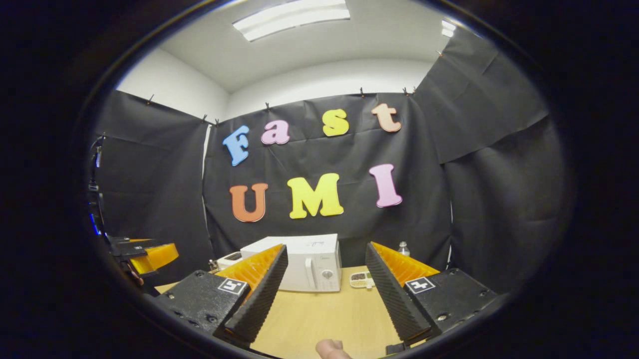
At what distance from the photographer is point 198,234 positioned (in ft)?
2.914

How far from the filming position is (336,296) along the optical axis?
499mm

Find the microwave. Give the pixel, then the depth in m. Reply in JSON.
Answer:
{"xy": [314, 262], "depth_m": 0.545}

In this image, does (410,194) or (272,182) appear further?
(272,182)

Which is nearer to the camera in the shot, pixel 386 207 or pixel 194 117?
pixel 386 207

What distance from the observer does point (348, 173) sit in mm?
1013

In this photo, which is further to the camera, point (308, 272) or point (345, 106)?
point (345, 106)

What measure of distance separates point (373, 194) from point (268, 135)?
896 mm

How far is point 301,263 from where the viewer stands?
0.550m

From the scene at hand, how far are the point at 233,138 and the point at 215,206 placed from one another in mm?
630

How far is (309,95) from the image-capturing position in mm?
1257

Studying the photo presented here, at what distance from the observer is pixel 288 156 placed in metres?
1.094

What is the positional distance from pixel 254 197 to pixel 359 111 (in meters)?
1.063

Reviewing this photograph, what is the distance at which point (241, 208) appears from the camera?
1014mm

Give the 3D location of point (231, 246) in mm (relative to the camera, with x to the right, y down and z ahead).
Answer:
(-655, 528, 943)

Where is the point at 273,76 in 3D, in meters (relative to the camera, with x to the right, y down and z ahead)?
(-0.672, -1.705, 1.685)

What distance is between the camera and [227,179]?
105.3cm

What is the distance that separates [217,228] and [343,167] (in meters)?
1.047
